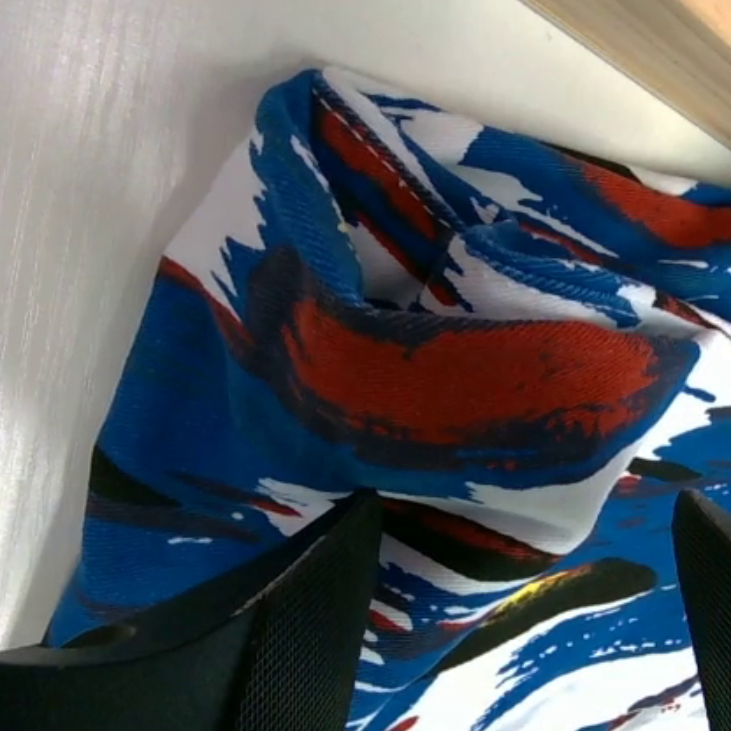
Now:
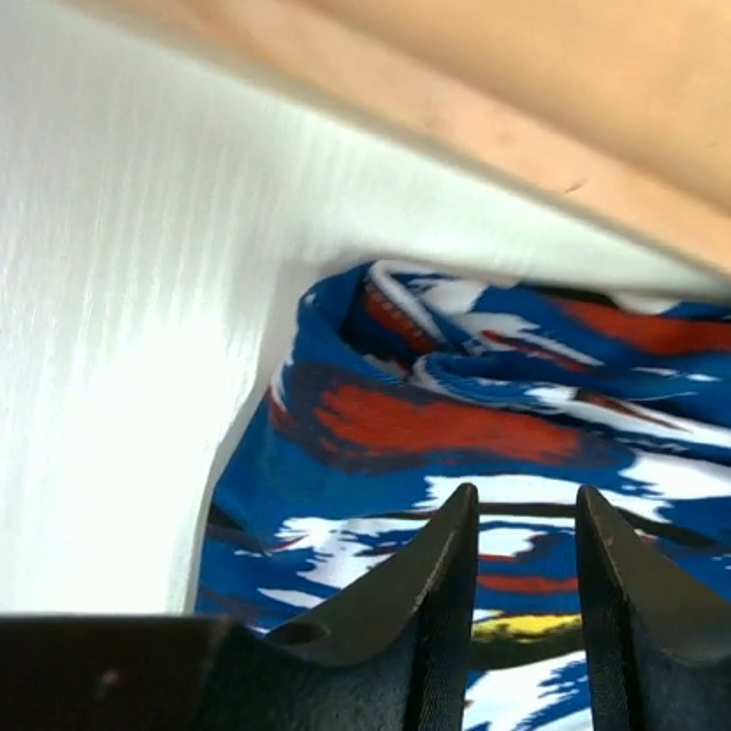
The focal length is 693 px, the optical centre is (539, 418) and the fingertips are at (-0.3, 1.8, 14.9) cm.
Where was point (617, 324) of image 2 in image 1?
[638, 202]
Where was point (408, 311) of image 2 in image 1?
[388, 148]
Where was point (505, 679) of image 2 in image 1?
[460, 676]
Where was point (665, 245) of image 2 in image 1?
out of view
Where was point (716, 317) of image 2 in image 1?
out of view
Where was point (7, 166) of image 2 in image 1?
out of view
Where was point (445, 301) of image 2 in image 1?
[432, 141]
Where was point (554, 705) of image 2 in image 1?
[509, 692]
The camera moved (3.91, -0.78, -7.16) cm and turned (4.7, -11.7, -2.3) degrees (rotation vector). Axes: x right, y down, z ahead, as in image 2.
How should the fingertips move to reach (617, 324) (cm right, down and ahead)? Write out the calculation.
Match in image 1: (638, 202)
Lens distortion: small
With the camera's turn undone = (638, 202) rotated by (-4.7, 11.7, 2.3) degrees = (793, 261)
Parallax in x = 793 - 617 = 176 px
Pixels from centre = 793 - 539 = 254 px
Depth = (focal length * move right - pixels from centre * move ahead) / parallax = (693 * 3.91 - 254 * (-7.16)) / 176 = (2709.63 - (-1818.64)) / 176 = 4528.27 / 176 = 25.7 cm
Right of the camera = (x - centre x) * depth / focal length = (617 - 539) * 25.7 / 693 = 2.9 cm
Down from the camera = (y - centre y) * depth / focal length = (324 - 418) * 25.7 / 693 = -3.5 cm
From the fingertips = (right, down, depth) - fingertips = (2.9, -3.5, 25.7) - (-0.3, 1.8, 14.9) = (3.2, -5.3, 10.8) cm
Between the fingers? no
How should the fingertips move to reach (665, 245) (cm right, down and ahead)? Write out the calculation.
Match in image 1: out of view, so can't triangulate
Depth ≈ 21.5 cm
Right of the camera = (x - centre x) * depth / focal length = (665 - 539) * 21.5 / 693 = 3.9 cm
Down from the camera = (y - centre y) * depth / focal length = (245 - 418) * 21.5 / 693 = -5.4 cm
From the fingertips = (right, down, depth) - fingertips = (3.9, -5.4, 21.5) - (-0.3, 1.8, 14.9) = (4.2, -7.2, 6.6) cm
Between the fingers? no
